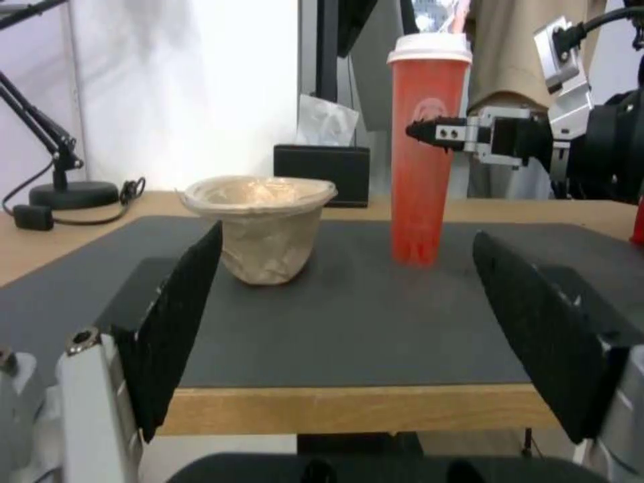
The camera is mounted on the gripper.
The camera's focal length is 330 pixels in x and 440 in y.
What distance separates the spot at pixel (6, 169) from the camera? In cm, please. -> About 78.7 cm.
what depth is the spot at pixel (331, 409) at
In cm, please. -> About 20.3 cm.
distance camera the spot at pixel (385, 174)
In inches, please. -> About 108.2 in.
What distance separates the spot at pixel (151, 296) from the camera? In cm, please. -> About 8.7 cm.
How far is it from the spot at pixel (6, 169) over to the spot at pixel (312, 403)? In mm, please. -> About 988 mm.
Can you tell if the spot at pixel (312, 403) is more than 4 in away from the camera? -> Yep.
